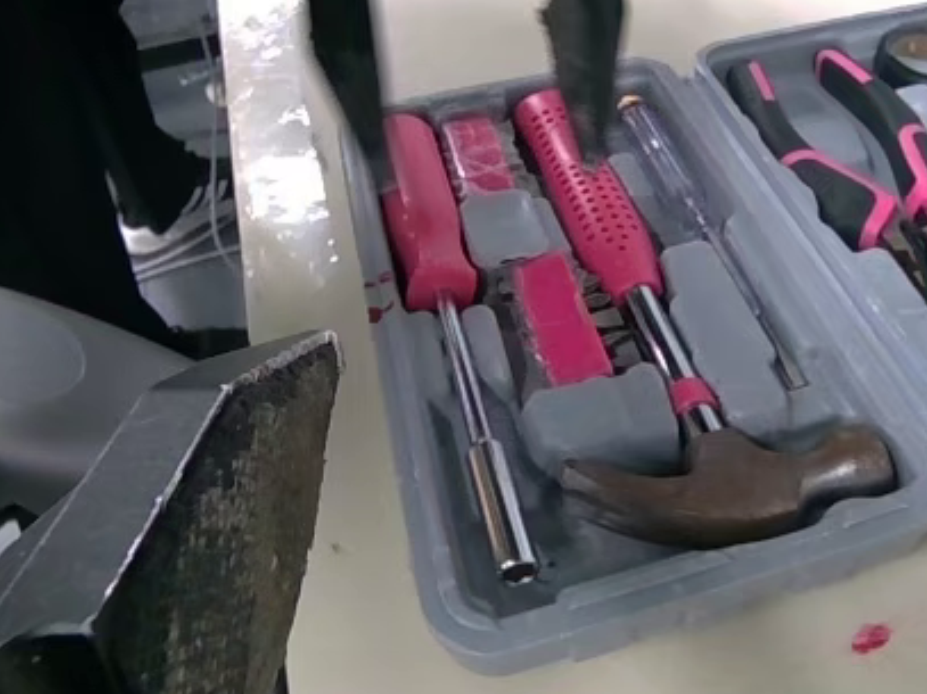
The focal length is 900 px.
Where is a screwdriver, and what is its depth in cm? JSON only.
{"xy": [440, 281], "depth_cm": 25.1}
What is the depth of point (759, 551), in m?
0.19
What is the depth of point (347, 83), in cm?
20.5
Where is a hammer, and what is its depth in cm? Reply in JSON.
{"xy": [739, 492], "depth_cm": 20.1}
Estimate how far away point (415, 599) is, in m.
0.20
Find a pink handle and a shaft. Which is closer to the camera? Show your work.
Pink handle: pixel (609, 235), depth ≈ 25.9 cm
Shaft: pixel (493, 476), depth ≈ 20.6 cm
Compare the depths: 20.6 < 25.9
Answer: shaft
